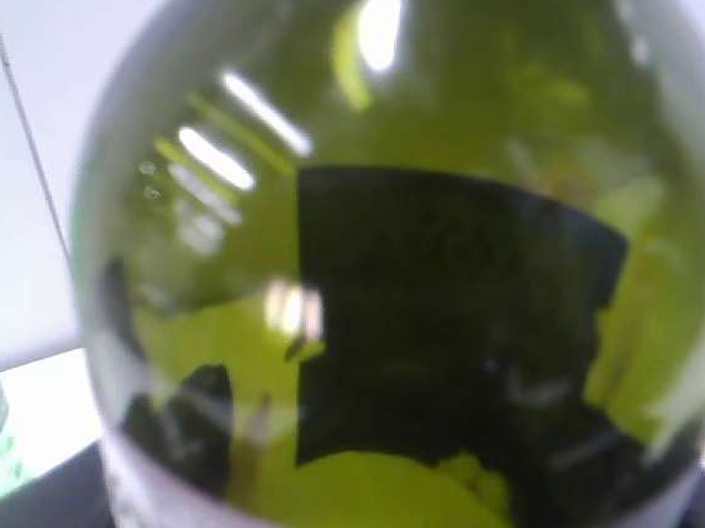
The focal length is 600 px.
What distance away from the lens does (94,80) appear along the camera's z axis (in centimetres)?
34.5

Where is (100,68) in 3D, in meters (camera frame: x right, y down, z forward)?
(-0.142, -0.110, 0.343)

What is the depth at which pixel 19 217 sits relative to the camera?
0.372 m

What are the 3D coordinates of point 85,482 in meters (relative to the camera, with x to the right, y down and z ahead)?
(-0.033, 0.027, 0.077)

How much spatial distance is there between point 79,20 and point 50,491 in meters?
0.317

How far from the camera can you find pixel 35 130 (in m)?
0.348

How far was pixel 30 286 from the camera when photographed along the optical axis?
0.398 m

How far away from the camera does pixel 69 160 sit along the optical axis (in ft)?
1.193

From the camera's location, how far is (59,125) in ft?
1.153

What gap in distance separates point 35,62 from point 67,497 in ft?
1.054

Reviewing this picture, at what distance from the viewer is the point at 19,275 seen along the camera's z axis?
1.285 ft

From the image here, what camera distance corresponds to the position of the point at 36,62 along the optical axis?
1.082ft

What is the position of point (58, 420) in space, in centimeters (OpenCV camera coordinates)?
(-16.3, 8.7, 34.7)

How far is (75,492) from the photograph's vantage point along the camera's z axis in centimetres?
7.4
